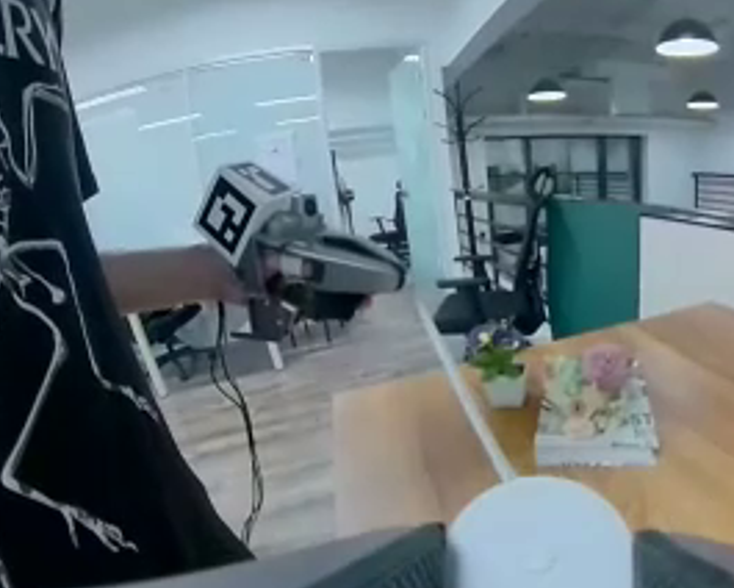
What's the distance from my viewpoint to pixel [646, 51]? 4.79 metres
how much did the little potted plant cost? can't tell from a photo
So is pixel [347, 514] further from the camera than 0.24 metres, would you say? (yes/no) yes
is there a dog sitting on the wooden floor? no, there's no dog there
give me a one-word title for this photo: office
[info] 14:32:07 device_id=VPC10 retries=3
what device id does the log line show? the log line shows the device id as VPC10.
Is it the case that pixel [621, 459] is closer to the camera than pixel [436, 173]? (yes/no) yes
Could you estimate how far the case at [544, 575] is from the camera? 0.09 metres
